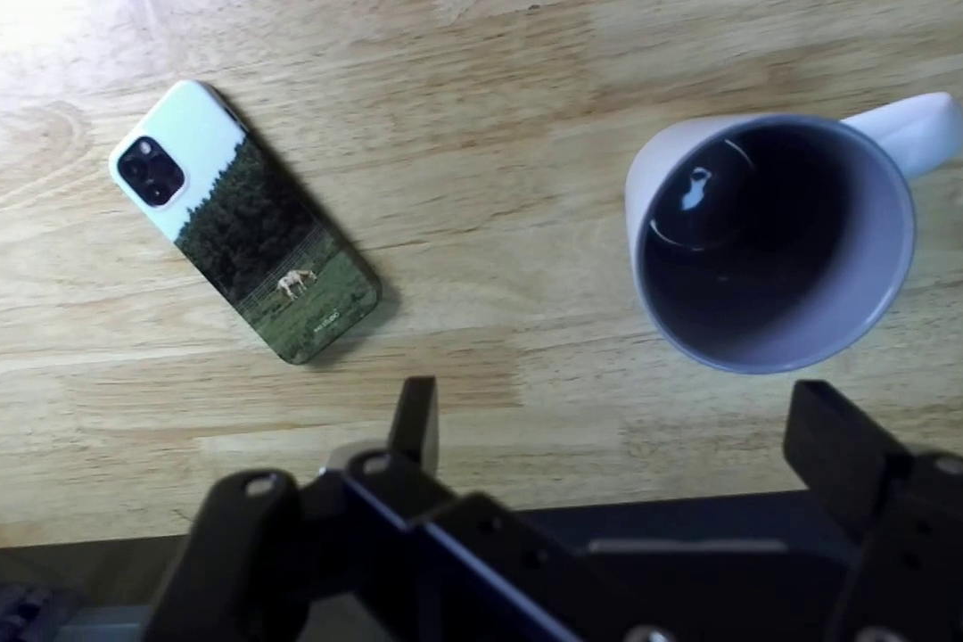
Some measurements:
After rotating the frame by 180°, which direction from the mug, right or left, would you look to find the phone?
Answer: right
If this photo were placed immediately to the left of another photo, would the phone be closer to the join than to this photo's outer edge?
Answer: no
